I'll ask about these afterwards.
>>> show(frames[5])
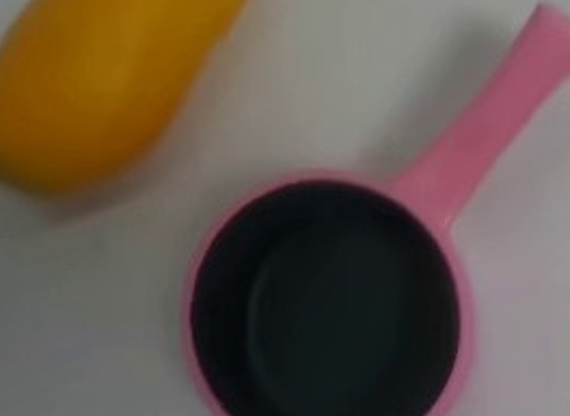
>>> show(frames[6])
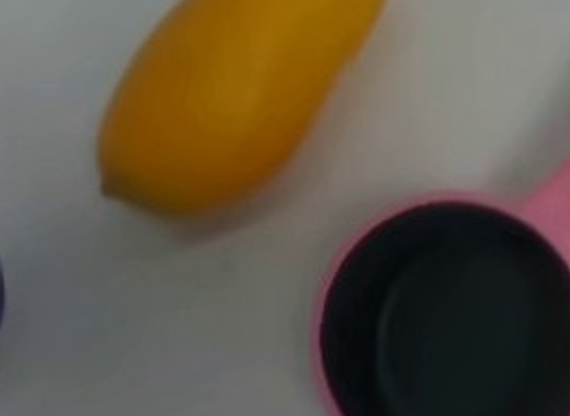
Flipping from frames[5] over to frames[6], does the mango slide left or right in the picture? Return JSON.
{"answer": "right"}
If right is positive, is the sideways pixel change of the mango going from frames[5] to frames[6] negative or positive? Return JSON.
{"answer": "positive"}
